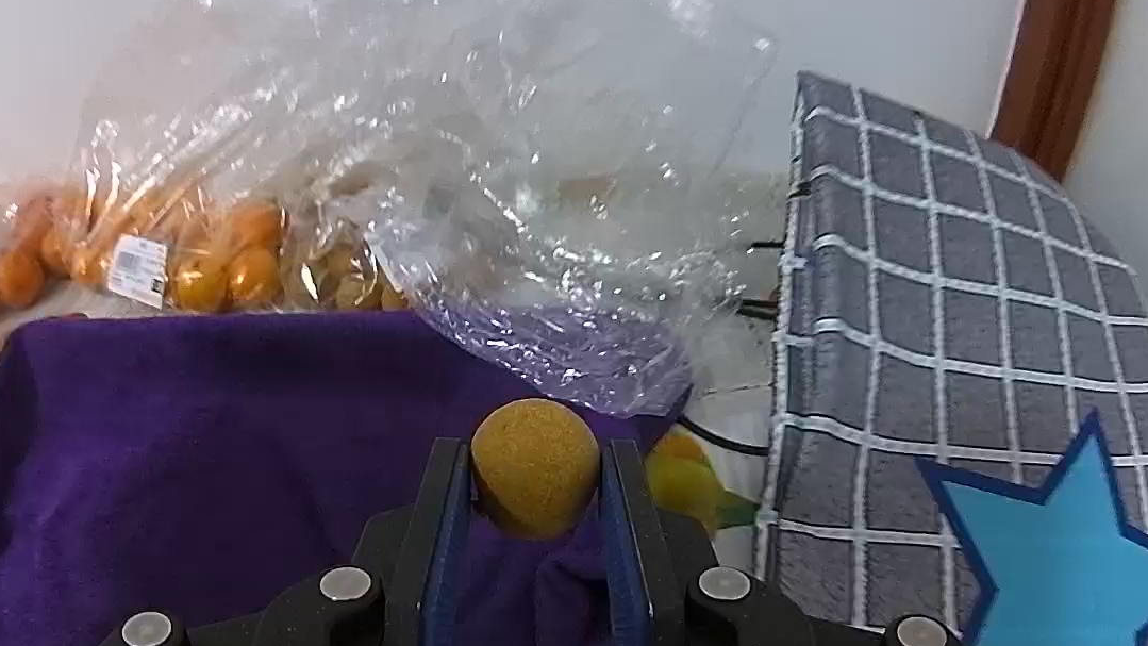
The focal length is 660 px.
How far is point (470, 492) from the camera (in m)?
0.113
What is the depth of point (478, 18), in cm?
31.4
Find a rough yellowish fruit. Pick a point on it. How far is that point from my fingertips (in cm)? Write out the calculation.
Where the fingertips would meet: pixel (539, 473), depth ≈ 12.9 cm
Rough yellowish fruit: pixel (535, 468), depth ≈ 11.4 cm
Ahead = object depth - fingertip depth = 11.4 - 12.9 = -1.5 cm
Right of the fingertips ≈ -0.1 cm
Down from the fingertips ≈ -0.5 cm
Straight-line distance = sqrt(ahead^2 + right^2 + down^2) = sqrt((-1.5)^2 + (-0.1)^2 + (-0.5)^2) = 1.6 cm
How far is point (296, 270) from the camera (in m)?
0.343
